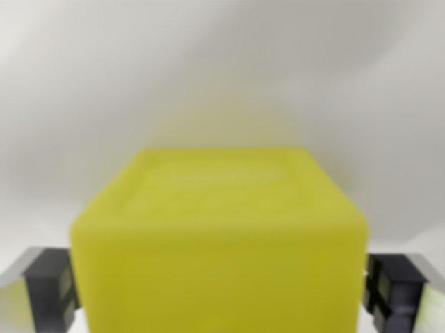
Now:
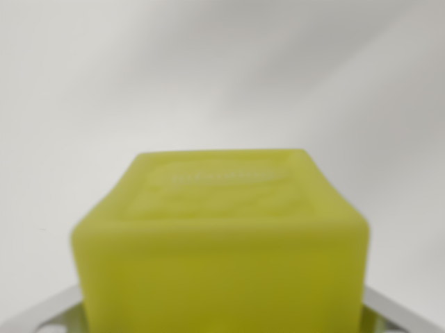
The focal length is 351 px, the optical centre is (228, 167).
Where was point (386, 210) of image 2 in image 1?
out of view
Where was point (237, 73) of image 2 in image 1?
[244, 104]
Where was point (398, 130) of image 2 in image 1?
out of view
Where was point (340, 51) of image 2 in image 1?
out of view
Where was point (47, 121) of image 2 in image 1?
out of view
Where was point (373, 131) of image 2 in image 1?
out of view
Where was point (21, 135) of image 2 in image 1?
out of view
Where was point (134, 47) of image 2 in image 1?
out of view
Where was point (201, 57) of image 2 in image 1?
[147, 63]
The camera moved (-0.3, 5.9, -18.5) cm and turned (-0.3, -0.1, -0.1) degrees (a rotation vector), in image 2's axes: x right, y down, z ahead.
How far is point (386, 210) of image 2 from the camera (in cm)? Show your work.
Match in image 1: out of view, so can't triangulate
Depth ≈ 33.3 cm
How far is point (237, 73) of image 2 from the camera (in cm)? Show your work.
Match in image 1: (244, 104)
Lens distortion: small
Without the rotation = (244, 104) rotated by (0.3, 0.1, 0.1) degrees = (245, 102)
Shift in y = 102 - 73 = 29 px
Pixels from centre = 102 - 167 = -65 px
Depth = (focal length · move down - pixels from centre · move ahead) / shift = (351 · 5.9 - (-65) · (-18.5)) / 29 = (2070.9 - 1202.5) / 29 = 868.4 / 29 = 29.9 cm
